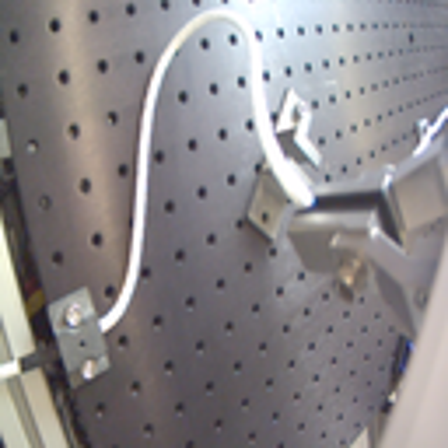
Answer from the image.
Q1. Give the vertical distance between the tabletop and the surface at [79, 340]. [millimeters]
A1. Its height is 18 mm.

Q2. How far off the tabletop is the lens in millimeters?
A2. The camera is at 214 mm.

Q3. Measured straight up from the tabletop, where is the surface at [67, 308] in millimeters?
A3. Its height is 16 mm.

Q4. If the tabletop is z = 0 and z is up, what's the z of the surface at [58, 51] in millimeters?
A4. Its height is 0 mm.

